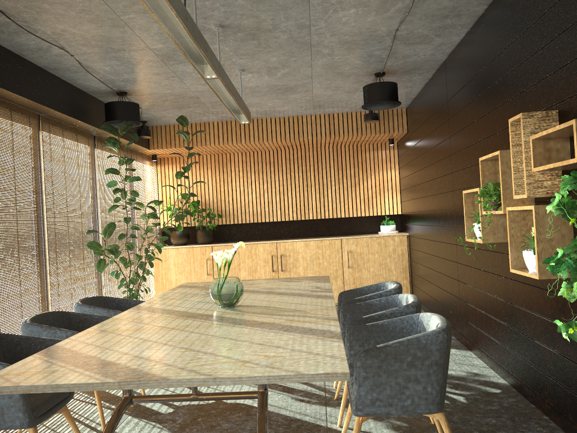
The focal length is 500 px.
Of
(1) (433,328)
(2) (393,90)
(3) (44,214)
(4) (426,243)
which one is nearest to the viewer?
(1) (433,328)

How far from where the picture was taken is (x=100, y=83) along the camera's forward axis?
6.30 m

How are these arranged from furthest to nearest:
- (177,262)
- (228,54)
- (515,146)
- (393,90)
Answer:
(177,262), (393,90), (228,54), (515,146)

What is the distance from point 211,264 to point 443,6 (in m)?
6.40

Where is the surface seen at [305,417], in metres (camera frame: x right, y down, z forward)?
(0.14, 1.66, 4.12)

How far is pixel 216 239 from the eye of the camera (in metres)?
10.3

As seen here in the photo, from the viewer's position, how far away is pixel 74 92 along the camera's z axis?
6321 mm

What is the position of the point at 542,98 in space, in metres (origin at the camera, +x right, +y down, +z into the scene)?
(1.84, -0.85, 3.62)

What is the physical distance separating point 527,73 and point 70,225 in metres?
5.51

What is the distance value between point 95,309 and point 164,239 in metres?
2.87

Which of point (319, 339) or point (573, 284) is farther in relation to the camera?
point (319, 339)

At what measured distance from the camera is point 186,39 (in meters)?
3.36

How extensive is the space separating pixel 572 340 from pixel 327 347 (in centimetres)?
186

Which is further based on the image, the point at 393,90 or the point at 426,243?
the point at 426,243

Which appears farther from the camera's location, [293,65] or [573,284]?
[293,65]

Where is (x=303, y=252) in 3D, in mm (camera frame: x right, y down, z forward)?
(281, 685, 9416)

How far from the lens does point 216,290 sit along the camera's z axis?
415cm

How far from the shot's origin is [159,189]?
10199 mm

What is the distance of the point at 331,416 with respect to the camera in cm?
410

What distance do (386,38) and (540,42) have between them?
6.41ft

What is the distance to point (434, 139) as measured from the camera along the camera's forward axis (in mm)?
6923

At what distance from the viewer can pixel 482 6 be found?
4.60 m

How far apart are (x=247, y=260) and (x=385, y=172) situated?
10.6ft
